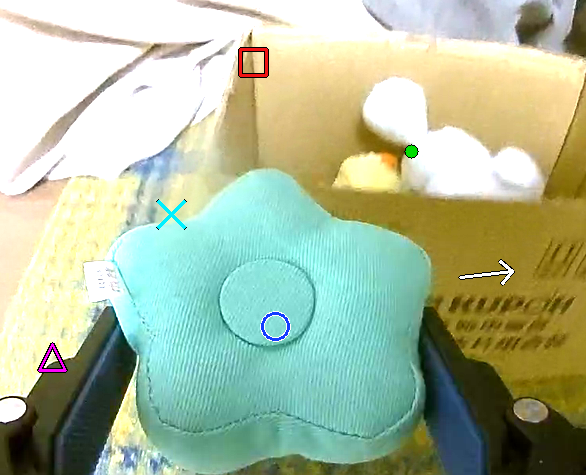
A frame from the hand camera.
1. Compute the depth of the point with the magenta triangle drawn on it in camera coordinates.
27.9 cm
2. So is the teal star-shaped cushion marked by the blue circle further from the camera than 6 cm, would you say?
yep
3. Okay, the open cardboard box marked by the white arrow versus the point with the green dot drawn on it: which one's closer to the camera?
the open cardboard box marked by the white arrow
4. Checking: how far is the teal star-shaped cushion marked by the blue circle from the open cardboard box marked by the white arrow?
13.1 cm
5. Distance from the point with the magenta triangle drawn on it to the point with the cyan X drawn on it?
14.8 cm
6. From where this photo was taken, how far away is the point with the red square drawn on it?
28.2 cm
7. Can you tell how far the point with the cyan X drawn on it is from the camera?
37.4 cm
